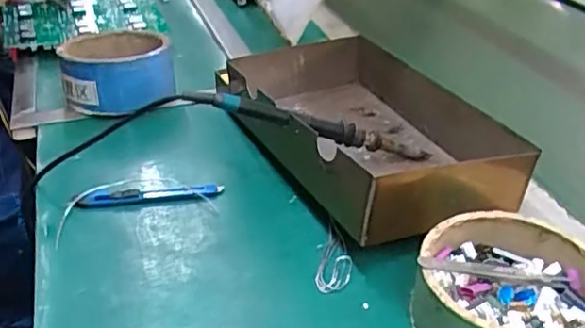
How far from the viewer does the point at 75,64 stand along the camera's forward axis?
68.1cm

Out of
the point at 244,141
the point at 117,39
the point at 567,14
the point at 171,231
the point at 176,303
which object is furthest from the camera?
the point at 567,14

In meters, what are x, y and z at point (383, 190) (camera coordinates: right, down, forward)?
(0.066, 0.020, 0.444)

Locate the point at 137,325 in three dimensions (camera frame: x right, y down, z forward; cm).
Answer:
(-10.8, 11.2, 42.4)

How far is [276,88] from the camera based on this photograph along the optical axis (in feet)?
2.250

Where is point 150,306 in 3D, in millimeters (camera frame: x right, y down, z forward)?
(-102, 103, 441)

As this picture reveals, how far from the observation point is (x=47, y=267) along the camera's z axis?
46.6 centimetres

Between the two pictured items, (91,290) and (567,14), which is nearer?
(91,290)

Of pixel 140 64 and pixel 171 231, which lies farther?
pixel 140 64

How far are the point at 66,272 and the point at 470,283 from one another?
29.9 cm

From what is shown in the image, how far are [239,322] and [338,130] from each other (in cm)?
20.3

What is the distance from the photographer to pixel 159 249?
1.616 ft

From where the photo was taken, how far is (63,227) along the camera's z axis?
512 mm

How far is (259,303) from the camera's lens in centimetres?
44.1

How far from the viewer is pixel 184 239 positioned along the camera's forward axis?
19.72 inches

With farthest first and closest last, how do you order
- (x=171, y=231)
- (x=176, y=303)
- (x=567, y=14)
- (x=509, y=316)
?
1. (x=567, y=14)
2. (x=171, y=231)
3. (x=176, y=303)
4. (x=509, y=316)

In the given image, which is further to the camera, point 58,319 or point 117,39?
point 117,39

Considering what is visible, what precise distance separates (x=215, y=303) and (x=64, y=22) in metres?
0.622

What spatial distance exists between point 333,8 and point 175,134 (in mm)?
353

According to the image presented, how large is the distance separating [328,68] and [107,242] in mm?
326

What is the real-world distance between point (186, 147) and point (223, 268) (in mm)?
185

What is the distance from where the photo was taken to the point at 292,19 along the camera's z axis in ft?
2.495

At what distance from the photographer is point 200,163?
1.935ft
